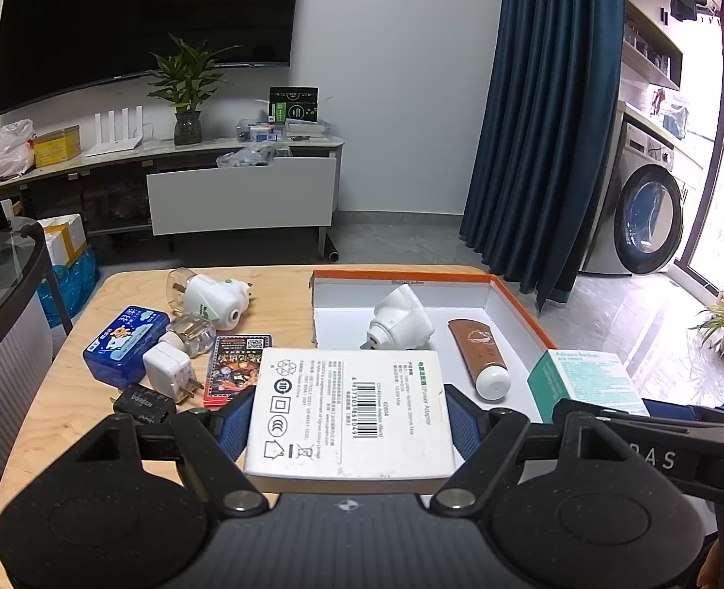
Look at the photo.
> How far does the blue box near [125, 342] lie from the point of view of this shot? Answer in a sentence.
The blue box near [125, 342] has a depth from the camera of 11.2 inches.
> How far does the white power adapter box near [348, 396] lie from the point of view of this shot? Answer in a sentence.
The white power adapter box near [348, 396] has a depth from the camera of 5.2 inches.
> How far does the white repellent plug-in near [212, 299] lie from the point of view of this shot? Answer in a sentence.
The white repellent plug-in near [212, 299] has a depth from the camera of 13.5 inches.
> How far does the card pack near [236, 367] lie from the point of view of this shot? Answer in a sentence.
The card pack near [236, 367] has a depth from the camera of 11.7 inches.
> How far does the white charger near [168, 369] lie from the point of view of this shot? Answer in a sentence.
The white charger near [168, 369] has a depth from the camera of 10.1 inches.
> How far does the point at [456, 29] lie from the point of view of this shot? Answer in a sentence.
The point at [456, 29] has a depth from the camera of 49.2 inches.
